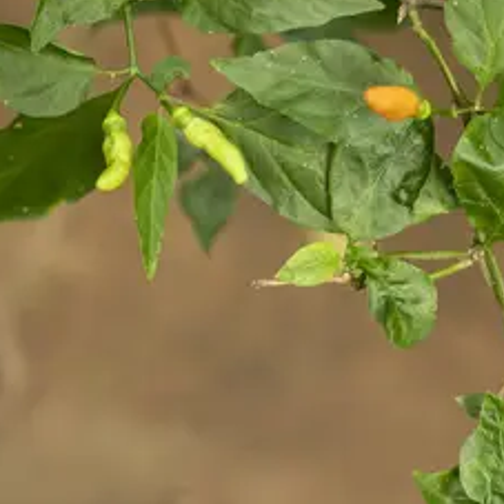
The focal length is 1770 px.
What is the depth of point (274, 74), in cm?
48.7
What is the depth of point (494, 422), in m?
0.496
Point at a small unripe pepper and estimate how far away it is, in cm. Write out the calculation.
Pixel: (116, 152)
Edge pixels: (114, 189), (116, 112)
Apparent span = sqrt((116 - 114)^2 + (189 - 112)^2) = 77 px
Physical span: about 2.2 cm
Distance = focal length * physical span / apparent span = 1770 * 2.2 / 77 = 50.6 cm
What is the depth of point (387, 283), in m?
0.501
